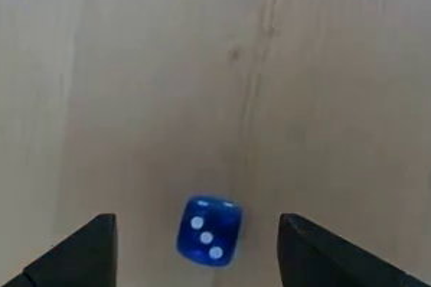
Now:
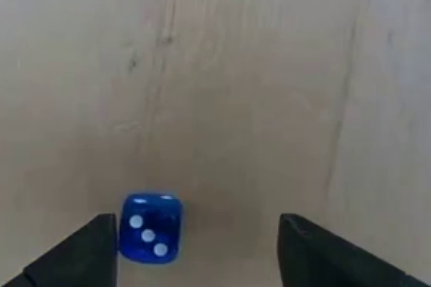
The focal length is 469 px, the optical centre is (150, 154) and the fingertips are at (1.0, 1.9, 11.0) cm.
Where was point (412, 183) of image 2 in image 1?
out of view
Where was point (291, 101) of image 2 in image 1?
[394, 94]
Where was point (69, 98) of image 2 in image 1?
[171, 95]
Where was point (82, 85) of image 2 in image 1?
[184, 81]
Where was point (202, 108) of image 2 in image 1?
[302, 101]
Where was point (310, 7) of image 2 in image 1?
out of view
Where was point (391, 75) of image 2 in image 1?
out of view
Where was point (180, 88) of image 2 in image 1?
[280, 82]
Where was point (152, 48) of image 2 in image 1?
[254, 39]
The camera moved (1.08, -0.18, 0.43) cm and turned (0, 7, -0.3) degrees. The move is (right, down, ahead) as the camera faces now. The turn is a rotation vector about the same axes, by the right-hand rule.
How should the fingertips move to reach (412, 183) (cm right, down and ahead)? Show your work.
In image 1: out of view, so can't triangulate
Depth by eye ~ 11.5 cm
Right of the camera = (x - centre x) * depth / focal length = (412 - 150) * 11.5 / 469 = 6.4 cm
Down from the camera = (y - centre y) * depth / focal length = (183 - 154) * 11.5 / 469 = 0.7 cm
From the fingertips = (right, down, depth) - fingertips = (6.4, 0.7, 11.5) - (1.0, 1.9, 11.0) = (5.4, -1.2, 0.5) cm
Would closing now pinch that exact spot? no
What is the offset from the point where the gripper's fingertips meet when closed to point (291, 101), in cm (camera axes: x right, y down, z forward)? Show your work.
In image 1: (394, 94)
Lens distortion: small
Without the rotation = (394, 94) rotated by (0, -7, 0.3) degrees = (326, 98)
Disparity in x = 326 - 291 = 35 px
Pixels from centre = 326 - 150 = 176 px
Depth = (focal length * move right - pixels from centre * move ahead) / disparity = (469 * 1.08 - 176 * 0.43) / 35 = (506.52 - 75.68) / 35 = 430.84 / 35 = 12.3 cm
Right of the camera = (x - centre x) * depth / focal length = (291 - 150) * 12.3 / 469 = 3.7 cm
Down from the camera = (y - centre y) * depth / focal length = (101 - 154) * 12.3 / 469 = -1.4 cm
From the fingertips = (right, down, depth) - fingertips = (3.7, -1.4, 12.3) - (1.0, 1.9, 11.0) = (2.7, -3.3, 1.3) cm
Would closing now pinch that exact spot? no
